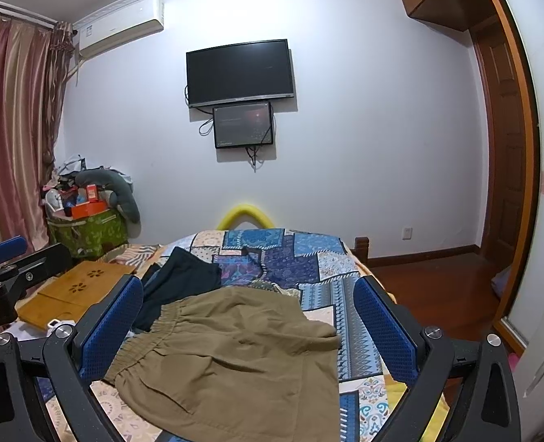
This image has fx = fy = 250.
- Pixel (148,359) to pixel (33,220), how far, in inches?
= 73.5
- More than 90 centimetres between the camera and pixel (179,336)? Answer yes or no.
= no
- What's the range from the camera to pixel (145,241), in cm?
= 187.4
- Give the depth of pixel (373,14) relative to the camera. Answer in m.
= 1.341
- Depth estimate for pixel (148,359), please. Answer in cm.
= 32.1
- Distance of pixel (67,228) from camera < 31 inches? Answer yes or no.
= no
